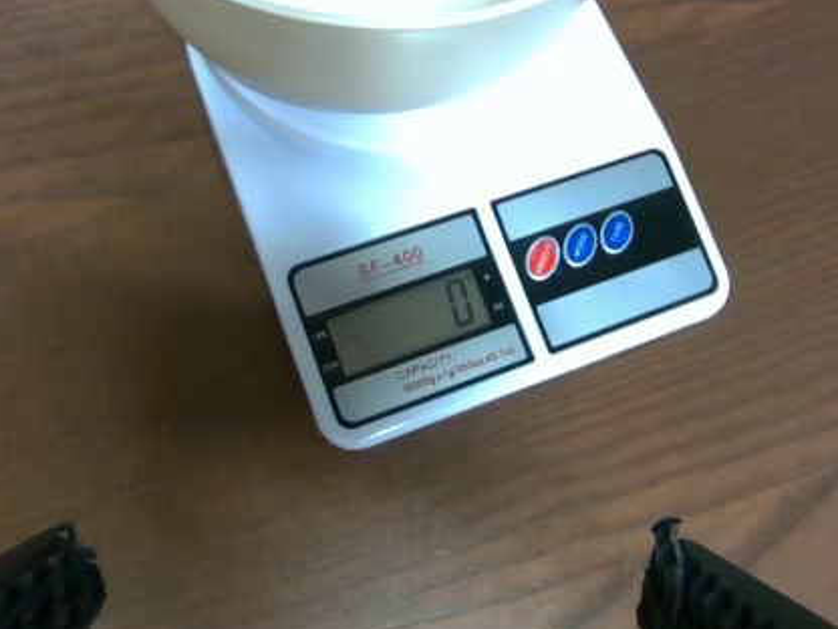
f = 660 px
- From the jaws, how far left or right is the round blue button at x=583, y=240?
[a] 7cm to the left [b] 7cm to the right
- [b] 7cm to the right
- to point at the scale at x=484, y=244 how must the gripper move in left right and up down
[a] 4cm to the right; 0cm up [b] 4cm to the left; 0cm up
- [a] 4cm to the right; 0cm up
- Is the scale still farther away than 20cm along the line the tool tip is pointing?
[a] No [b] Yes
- [a] No
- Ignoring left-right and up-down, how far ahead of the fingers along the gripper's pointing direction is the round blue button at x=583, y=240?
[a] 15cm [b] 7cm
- [a] 15cm
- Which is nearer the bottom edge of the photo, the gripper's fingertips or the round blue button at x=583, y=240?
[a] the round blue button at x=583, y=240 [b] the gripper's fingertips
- [b] the gripper's fingertips
